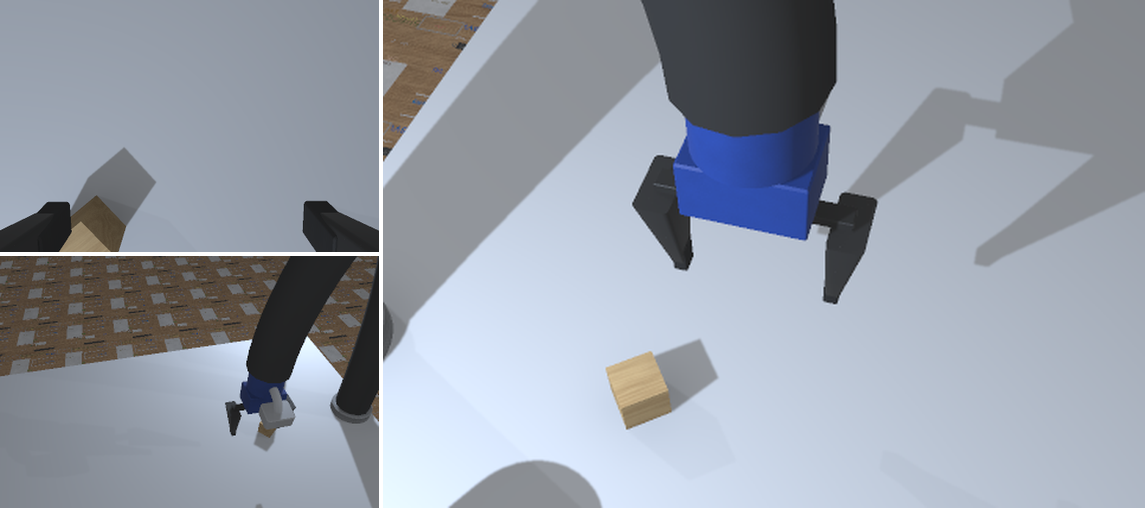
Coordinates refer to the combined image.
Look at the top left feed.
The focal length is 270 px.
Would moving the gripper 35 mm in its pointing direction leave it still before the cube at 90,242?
Yes
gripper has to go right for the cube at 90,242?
No
